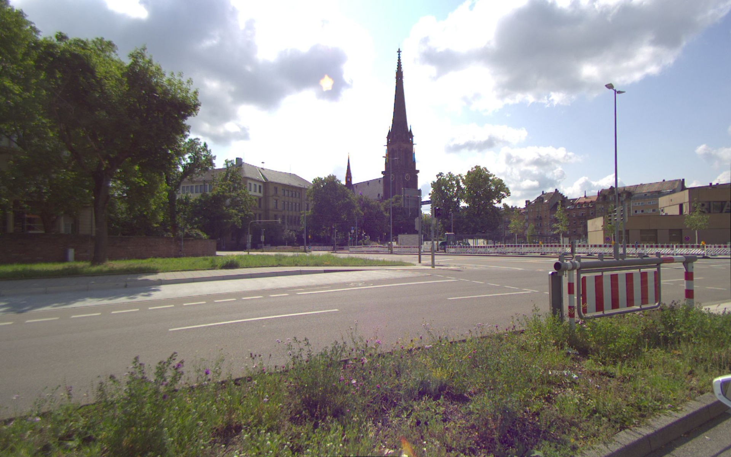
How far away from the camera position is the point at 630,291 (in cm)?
605

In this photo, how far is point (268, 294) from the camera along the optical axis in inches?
373

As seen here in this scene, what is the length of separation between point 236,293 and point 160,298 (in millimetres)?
1903

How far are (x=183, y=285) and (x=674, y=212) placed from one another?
56.1 metres

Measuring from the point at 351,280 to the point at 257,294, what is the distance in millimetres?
3454

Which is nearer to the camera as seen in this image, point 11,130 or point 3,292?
point 3,292

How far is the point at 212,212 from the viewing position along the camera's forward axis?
56184mm

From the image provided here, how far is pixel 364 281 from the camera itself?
11.9m

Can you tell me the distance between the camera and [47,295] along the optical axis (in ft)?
34.2

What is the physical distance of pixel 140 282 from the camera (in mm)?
12424

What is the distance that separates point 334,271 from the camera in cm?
1497

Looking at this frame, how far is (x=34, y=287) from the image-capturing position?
11.1 m

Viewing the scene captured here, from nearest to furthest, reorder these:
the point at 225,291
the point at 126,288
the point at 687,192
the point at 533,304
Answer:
the point at 533,304 < the point at 225,291 < the point at 126,288 < the point at 687,192

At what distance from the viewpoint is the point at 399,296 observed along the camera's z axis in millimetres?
8879

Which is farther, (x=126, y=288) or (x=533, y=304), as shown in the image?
(x=126, y=288)

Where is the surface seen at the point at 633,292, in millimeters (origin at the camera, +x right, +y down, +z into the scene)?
(4304, 951, 6076)

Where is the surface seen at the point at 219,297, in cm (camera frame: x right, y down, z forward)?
(-374, 159, 937)

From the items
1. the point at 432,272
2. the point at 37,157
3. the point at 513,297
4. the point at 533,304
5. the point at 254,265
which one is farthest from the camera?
the point at 37,157

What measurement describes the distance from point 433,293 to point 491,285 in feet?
7.43

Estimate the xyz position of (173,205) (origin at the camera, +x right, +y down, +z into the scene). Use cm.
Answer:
(-2964, -375, 5691)

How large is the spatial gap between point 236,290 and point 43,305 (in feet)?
14.5

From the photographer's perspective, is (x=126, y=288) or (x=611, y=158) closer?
(x=126, y=288)

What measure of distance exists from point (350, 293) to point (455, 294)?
2.59 meters
